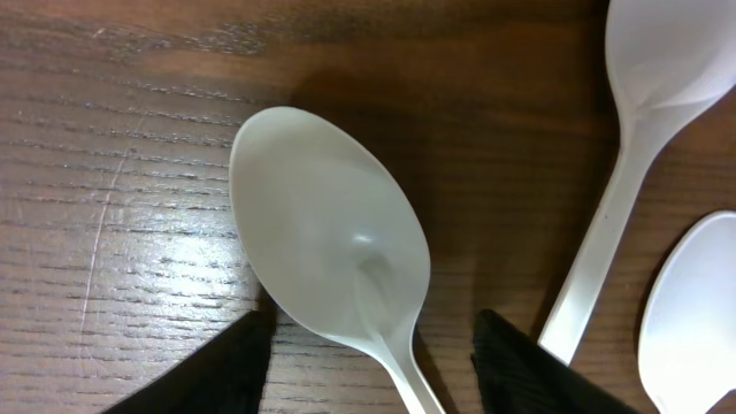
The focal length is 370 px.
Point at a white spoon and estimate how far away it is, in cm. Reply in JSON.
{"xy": [327, 231], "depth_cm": 8.7}
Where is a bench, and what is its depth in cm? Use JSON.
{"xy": [115, 171], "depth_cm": 8.5}
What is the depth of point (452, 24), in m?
0.081
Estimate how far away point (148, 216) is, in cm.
8.9
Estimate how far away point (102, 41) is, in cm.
7.7
